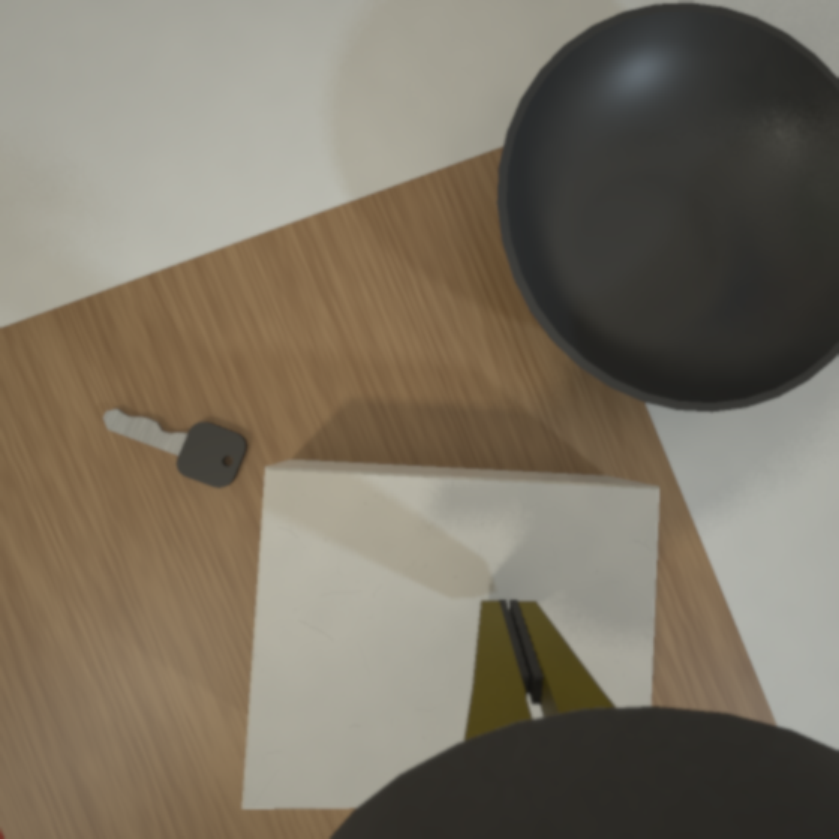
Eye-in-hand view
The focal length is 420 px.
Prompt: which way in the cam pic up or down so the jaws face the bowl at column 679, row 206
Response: In the picture, up.

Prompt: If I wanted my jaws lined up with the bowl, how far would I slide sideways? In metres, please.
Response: Best guess: 0.077 m right.

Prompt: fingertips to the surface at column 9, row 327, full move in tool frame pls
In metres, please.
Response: 0.174 m left, 0.082 m up and 0.041 m forward, gripper frame.

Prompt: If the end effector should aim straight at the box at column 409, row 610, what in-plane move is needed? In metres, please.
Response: Approximately 0.029 m left and 0.002 m down.

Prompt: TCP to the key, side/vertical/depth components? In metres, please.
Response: 0.110 m left, 0.039 m up and 0.035 m forward in the gripper frame.

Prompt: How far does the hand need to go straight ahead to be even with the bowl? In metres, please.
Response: Roughly 0.073 m.

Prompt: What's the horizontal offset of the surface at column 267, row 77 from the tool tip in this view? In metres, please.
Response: Around 0.086 m left.

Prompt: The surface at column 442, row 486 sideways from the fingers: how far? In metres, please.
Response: Around 0.019 m left.

